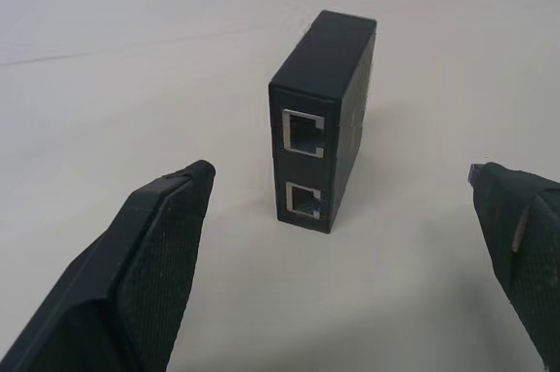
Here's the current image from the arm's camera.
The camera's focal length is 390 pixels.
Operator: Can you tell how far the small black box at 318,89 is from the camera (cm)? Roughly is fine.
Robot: 10 centimeters
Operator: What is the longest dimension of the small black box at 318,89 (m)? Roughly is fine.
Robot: 0.07 meters
